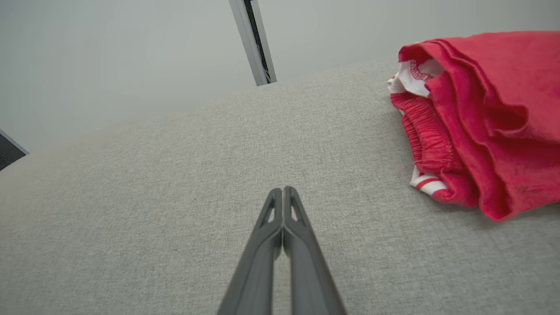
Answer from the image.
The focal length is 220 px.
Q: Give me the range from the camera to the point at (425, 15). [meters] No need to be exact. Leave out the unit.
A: 0.54
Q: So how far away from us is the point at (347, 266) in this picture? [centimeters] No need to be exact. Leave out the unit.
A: 13
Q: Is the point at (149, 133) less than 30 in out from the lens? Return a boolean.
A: true
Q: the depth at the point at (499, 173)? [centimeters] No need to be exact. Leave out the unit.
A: 11
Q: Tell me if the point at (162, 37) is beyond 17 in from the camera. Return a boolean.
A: true
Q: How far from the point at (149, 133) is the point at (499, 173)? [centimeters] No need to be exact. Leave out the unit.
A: 40
